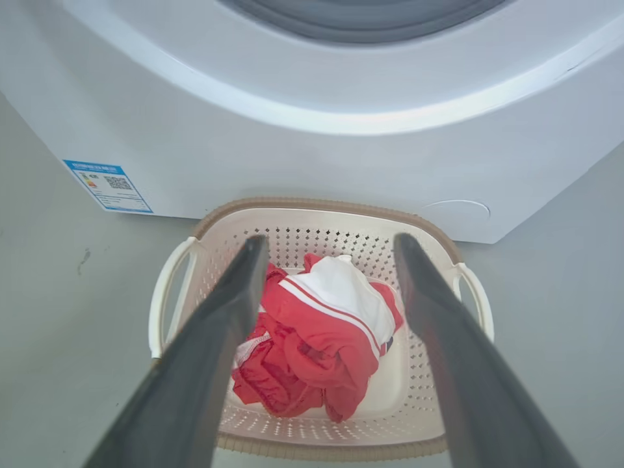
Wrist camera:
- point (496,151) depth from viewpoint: 0.32 meters
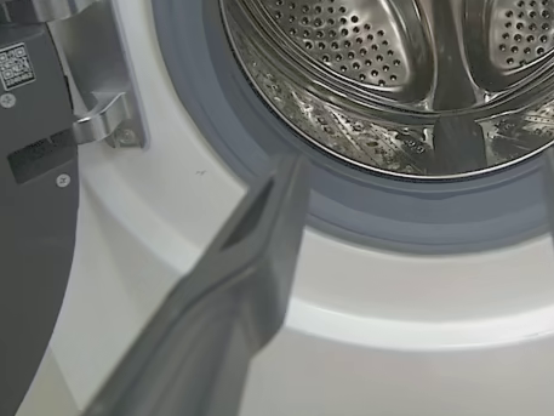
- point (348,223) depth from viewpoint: 0.44 meters
